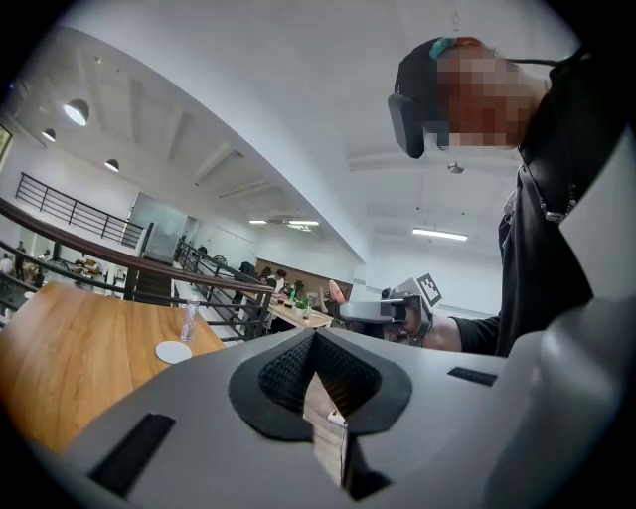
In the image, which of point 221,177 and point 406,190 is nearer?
point 406,190

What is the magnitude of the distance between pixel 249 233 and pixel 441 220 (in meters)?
6.618

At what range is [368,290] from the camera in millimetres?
3945

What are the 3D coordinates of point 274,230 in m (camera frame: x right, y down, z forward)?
(-1.681, -1.037, 6.051)

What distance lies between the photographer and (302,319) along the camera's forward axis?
4.868 feet

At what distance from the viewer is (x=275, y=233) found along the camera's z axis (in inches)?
235.86

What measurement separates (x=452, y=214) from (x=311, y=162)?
2.925 m

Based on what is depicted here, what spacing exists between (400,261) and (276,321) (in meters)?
3.298

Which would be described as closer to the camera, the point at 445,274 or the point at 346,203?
the point at 346,203

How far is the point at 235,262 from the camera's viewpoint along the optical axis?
19.004ft

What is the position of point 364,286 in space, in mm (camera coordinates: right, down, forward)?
(1350, 879, 4021)

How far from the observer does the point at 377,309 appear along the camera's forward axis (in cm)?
19.5

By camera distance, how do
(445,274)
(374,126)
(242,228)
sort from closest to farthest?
(374,126) < (445,274) < (242,228)

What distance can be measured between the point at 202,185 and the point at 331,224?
5313mm

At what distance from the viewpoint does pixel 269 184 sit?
11.802ft

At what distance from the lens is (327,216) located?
196.6cm

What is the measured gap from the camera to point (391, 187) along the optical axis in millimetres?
2481

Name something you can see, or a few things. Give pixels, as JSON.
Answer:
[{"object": "plate", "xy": [172, 351]}]
